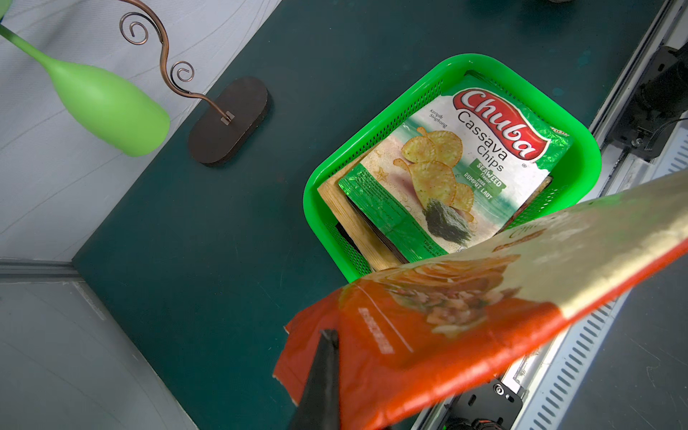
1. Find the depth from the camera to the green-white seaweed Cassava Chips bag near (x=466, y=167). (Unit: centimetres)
~32.2 centimetres.
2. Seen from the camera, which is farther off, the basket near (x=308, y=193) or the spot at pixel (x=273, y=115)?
The spot at pixel (x=273, y=115).
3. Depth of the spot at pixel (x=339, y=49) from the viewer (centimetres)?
~53.6 centimetres.
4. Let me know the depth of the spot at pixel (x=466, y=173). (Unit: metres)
~0.321 metres.
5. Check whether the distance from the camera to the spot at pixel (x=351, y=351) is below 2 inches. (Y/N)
N.
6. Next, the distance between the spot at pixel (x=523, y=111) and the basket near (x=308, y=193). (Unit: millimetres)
~329 millimetres.
